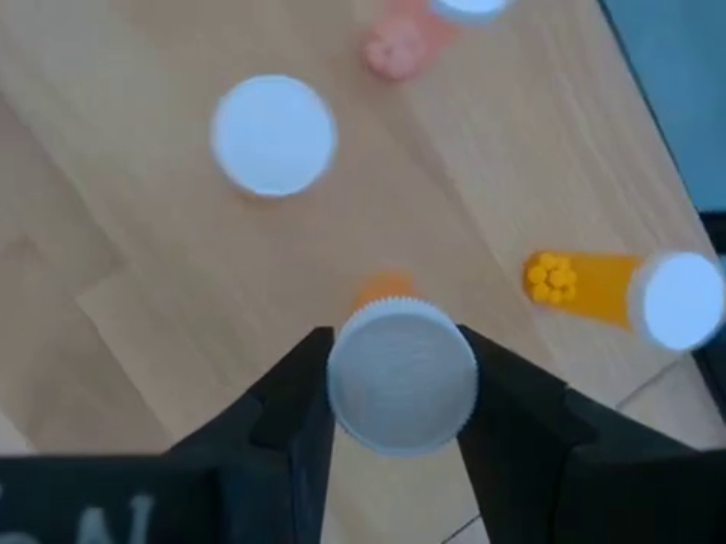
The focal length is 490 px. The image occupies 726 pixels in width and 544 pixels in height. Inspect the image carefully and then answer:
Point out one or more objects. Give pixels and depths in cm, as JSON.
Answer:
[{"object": "pink bottle", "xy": [419, 35], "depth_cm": 16.0}, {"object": "orange bottle", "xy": [403, 375], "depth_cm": 8.2}]

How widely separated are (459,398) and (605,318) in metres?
0.093

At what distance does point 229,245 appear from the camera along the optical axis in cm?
15.5

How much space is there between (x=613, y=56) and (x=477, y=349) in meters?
0.154

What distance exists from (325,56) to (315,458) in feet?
0.422

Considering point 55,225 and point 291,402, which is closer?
point 291,402

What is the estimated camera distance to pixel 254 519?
4.5 cm

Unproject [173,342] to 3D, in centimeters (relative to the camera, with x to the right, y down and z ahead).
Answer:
(-7.6, 2.8, 19.0)

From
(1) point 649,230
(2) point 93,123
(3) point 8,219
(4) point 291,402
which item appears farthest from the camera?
(1) point 649,230

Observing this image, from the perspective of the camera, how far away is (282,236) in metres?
0.159

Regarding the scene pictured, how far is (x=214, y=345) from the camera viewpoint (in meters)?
0.158

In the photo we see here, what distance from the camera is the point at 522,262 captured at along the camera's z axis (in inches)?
7.27

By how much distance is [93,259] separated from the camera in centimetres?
18.1

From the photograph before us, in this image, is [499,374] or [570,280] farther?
[570,280]

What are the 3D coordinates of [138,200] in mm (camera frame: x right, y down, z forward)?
(-71, -23, 149)

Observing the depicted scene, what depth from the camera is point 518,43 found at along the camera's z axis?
176 millimetres

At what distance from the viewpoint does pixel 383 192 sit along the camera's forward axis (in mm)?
168

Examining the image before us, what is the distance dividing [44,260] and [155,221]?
63mm
